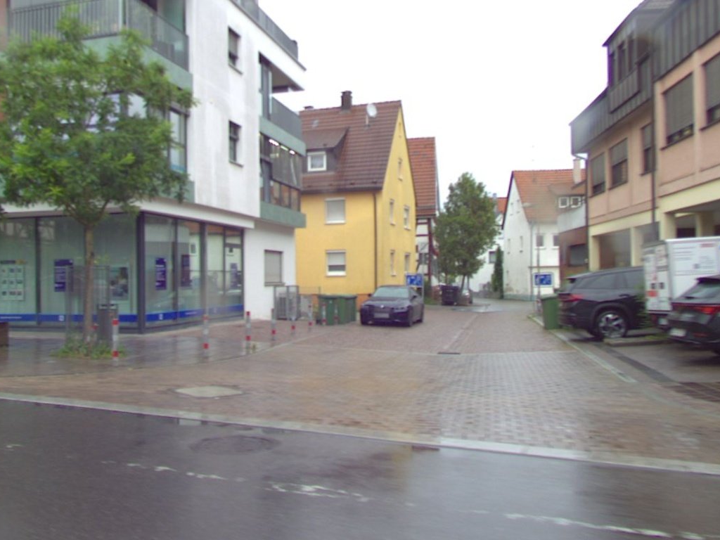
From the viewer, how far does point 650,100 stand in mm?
21243

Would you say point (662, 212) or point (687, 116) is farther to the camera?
point (662, 212)

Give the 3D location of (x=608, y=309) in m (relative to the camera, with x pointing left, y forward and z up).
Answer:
(-5.82, 17.37, -0.90)

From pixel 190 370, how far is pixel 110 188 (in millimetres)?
4258

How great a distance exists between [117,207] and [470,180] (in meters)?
37.0

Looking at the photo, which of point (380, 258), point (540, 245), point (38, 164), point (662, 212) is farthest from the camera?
point (540, 245)

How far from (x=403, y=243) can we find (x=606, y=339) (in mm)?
25208

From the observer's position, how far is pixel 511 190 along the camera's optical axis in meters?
63.4

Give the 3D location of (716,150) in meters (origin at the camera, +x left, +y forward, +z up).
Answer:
(-8.41, 17.67, 2.76)

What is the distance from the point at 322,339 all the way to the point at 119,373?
28.6ft

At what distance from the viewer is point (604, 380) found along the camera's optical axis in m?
10.7

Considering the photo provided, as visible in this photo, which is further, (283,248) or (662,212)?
(283,248)

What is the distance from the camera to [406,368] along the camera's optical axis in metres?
13.5

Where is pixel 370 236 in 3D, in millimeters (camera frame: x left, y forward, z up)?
(-490, 37066, 1713)

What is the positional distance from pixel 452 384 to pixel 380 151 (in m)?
29.2

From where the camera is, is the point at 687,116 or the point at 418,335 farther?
the point at 418,335

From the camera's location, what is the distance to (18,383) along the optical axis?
33.1ft

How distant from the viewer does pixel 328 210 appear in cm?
3791

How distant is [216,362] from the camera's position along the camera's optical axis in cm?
1297

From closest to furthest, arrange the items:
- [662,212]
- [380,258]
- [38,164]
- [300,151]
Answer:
[38,164], [662,212], [300,151], [380,258]

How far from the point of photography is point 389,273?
38.0 meters

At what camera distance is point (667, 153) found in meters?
20.9

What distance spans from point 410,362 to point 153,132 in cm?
663
